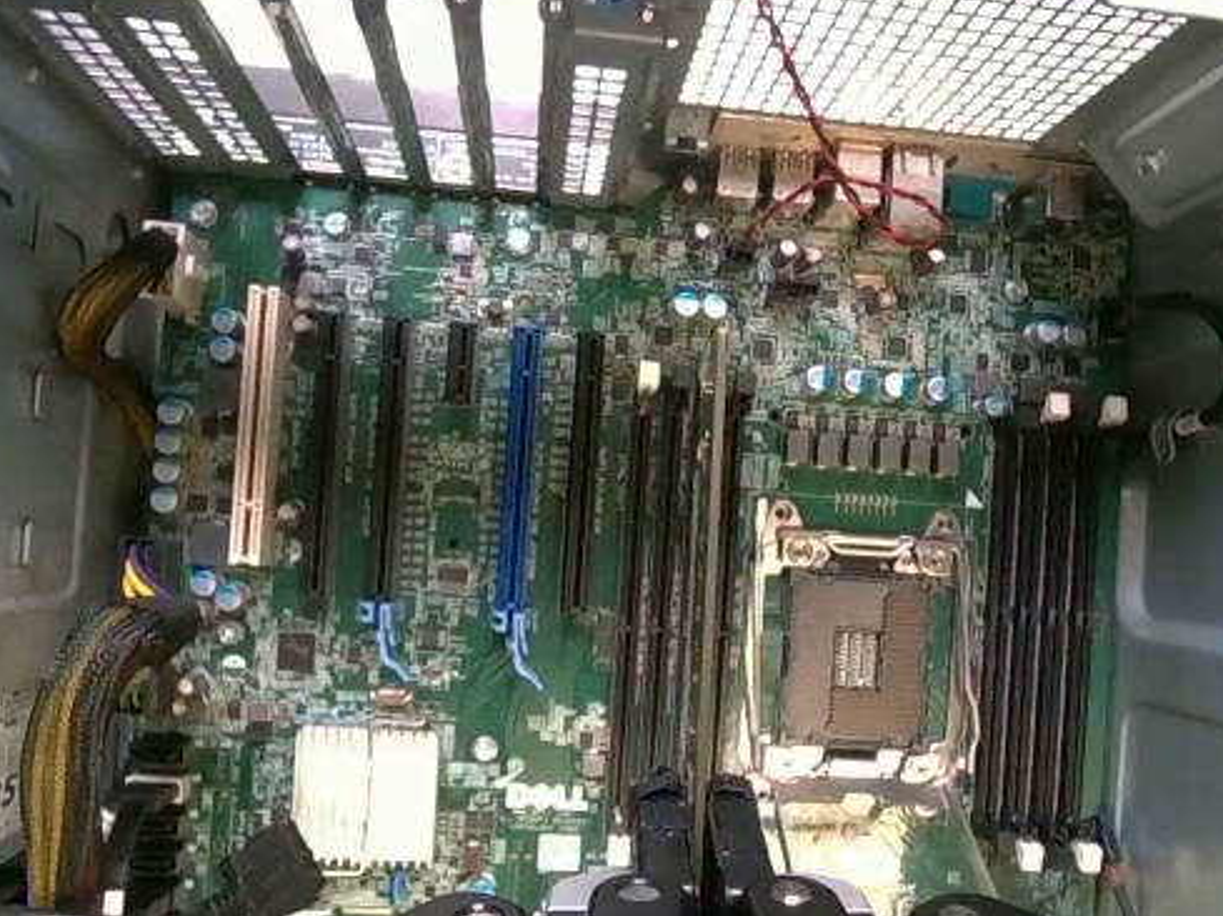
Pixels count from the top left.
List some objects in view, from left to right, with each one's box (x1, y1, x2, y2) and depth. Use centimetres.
1. black yellow cable bundle: [58, 230, 178, 453]; 24.1 cm
2. black memory slot: [303, 315, 353, 616]; 30.5 cm
3. black memory slot: [368, 320, 415, 601]; 30.7 cm
4. black memory slot: [443, 320, 478, 405]; 30.9 cm
5. blue expansion slot: [493, 323, 545, 691]; 31.2 cm
6. black memory slot: [560, 333, 605, 613]; 31.1 cm
7. black memory slot: [605, 398, 658, 813]; 31.8 cm
8. black memory slot: [640, 368, 693, 771]; 32.0 cm
9. black memory slot: [705, 370, 755, 738]; 31.5 cm
10. black memory slot: [973, 428, 1020, 828]; 32.9 cm
11. black memory slot: [993, 428, 1033, 826]; 33.2 cm
12. black memory slot: [1008, 435, 1050, 828]; 33.2 cm
13. black memory slot: [1033, 433, 1075, 831]; 33.2 cm
14. black memory slot: [1058, 438, 1108, 823]; 33.2 cm

